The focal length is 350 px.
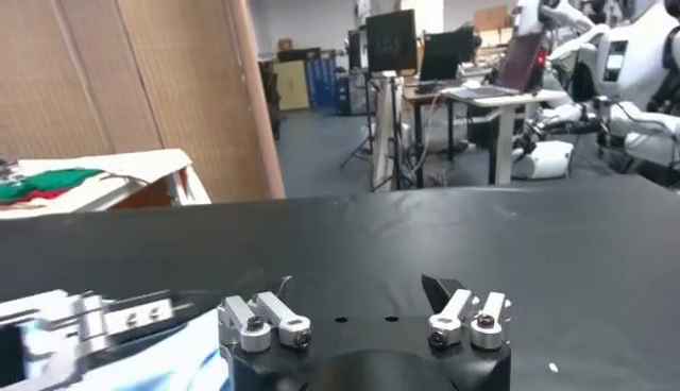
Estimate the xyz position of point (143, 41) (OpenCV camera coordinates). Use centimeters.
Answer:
(-93.8, -75.3, 163.7)

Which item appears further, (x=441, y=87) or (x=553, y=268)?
(x=441, y=87)

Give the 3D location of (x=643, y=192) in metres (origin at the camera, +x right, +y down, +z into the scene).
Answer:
(0.454, -0.013, 0.521)

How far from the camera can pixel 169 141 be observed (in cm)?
183.1

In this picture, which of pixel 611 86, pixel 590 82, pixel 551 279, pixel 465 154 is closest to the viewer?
pixel 551 279

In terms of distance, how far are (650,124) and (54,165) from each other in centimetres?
190.9

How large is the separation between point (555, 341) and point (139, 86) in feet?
6.473

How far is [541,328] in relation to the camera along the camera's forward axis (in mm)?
309

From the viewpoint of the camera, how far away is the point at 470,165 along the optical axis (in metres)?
3.184

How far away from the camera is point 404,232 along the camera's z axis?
496mm

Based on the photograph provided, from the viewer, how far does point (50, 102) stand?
1.907 metres

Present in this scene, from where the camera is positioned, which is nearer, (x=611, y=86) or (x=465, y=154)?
(x=611, y=86)

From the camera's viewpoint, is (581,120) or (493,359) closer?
(493,359)

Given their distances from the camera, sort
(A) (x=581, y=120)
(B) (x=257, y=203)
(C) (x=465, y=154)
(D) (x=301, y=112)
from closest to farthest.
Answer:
(B) (x=257, y=203), (A) (x=581, y=120), (C) (x=465, y=154), (D) (x=301, y=112)

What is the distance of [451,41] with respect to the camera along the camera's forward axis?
11.042 feet

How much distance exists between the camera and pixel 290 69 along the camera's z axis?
6.540 m

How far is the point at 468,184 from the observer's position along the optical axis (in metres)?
2.769

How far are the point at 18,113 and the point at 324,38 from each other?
5466 mm

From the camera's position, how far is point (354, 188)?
9.768 ft

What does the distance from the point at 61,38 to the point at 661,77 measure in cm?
280.8

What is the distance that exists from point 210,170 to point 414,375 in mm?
2017

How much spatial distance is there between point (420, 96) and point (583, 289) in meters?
1.970

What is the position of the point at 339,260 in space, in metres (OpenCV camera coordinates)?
(-0.003, 0.076, 0.449)
